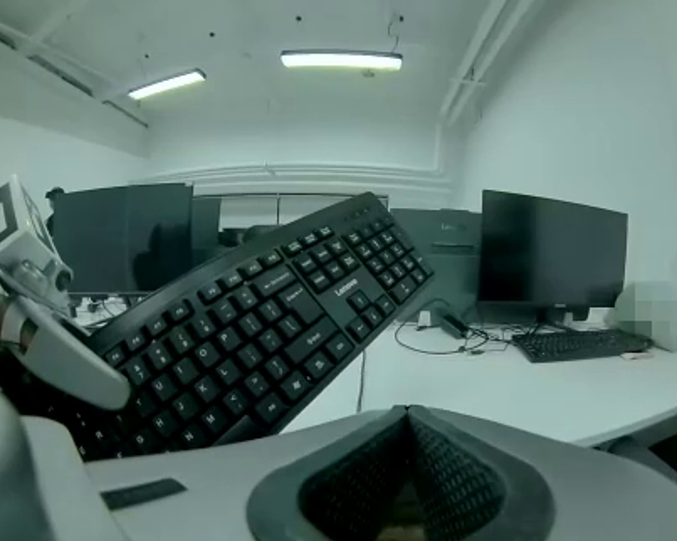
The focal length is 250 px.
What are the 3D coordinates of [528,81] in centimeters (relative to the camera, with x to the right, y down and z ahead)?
(153.0, -170.7, 151.5)

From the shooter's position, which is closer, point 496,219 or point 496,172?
point 496,219

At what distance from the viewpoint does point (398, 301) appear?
248 millimetres

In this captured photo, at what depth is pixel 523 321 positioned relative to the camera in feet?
2.529

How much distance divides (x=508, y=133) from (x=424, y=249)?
1999 mm

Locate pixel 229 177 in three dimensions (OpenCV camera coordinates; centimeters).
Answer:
(-167.4, -138.0, 375.6)

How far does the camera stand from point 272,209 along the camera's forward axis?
13.729ft

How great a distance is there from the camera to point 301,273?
23.2cm

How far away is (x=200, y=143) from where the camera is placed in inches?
142.77

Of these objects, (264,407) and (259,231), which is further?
(259,231)

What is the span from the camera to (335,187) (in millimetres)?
3782

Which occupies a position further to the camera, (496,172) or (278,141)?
(278,141)

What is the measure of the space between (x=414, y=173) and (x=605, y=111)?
104.57 inches

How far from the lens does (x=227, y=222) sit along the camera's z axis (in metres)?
4.280

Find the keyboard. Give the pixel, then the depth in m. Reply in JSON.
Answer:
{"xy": [267, 308], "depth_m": 0.205}

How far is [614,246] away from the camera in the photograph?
1.871 feet

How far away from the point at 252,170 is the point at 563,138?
3.712 metres

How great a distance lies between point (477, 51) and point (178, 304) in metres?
2.864
